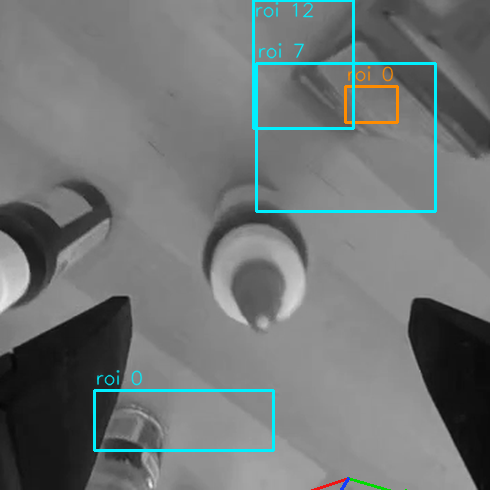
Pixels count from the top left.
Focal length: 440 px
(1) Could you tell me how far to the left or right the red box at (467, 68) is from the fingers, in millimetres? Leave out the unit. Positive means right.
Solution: 34
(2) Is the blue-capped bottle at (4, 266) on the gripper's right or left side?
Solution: left
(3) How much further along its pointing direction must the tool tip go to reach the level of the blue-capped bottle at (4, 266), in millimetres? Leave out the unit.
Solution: 22
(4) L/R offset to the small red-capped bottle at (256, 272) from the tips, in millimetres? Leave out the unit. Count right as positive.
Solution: -4
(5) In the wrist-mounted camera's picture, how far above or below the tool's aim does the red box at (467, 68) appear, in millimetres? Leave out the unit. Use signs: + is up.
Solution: 57
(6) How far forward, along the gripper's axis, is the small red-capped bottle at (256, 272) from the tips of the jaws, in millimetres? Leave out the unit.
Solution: 14
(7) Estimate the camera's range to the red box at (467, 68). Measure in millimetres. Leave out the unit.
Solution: 83
